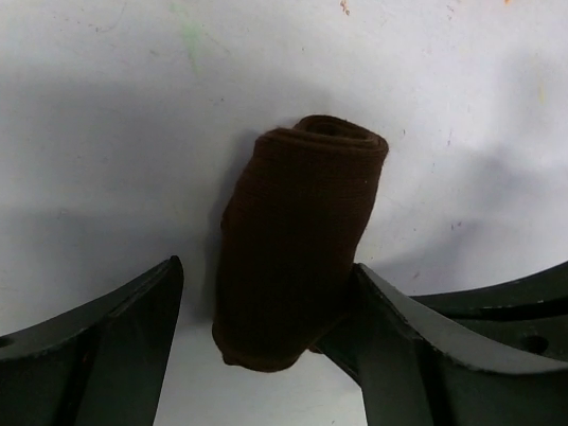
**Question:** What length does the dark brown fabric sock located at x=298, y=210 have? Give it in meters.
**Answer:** 0.096 meters.

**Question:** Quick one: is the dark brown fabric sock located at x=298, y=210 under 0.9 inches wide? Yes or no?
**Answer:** No.

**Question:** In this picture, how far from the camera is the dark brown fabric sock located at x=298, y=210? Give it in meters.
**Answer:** 0.133 meters.

